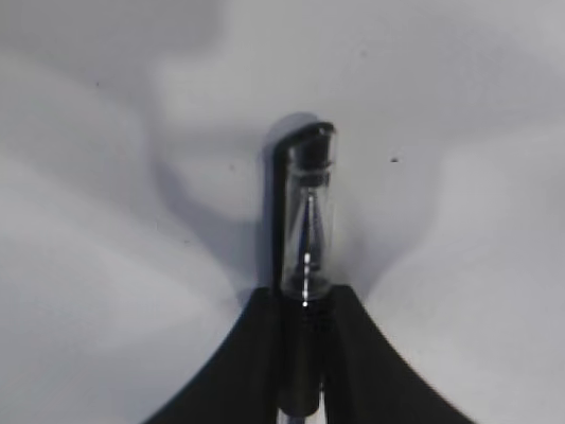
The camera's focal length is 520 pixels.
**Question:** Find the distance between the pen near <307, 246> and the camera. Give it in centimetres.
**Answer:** 10.9

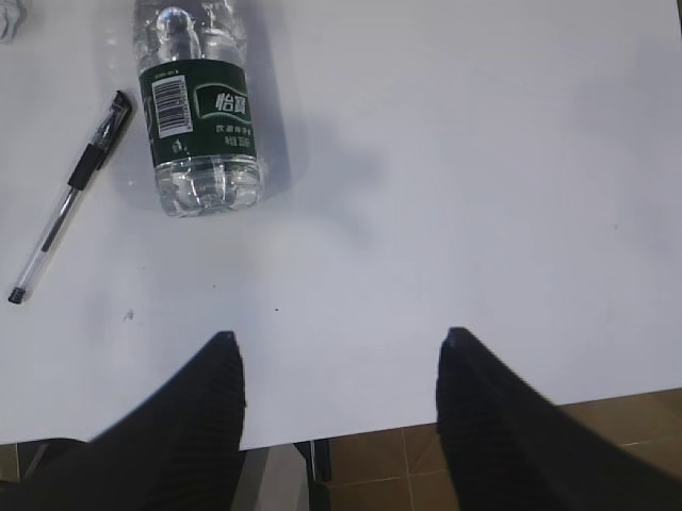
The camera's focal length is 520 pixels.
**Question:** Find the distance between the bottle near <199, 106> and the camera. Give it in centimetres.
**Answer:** 28.9

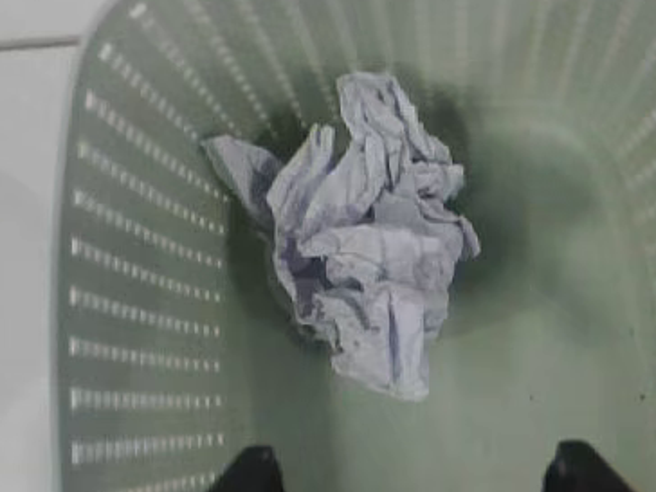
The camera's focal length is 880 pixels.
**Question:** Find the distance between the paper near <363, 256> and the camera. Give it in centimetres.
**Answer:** 21.3

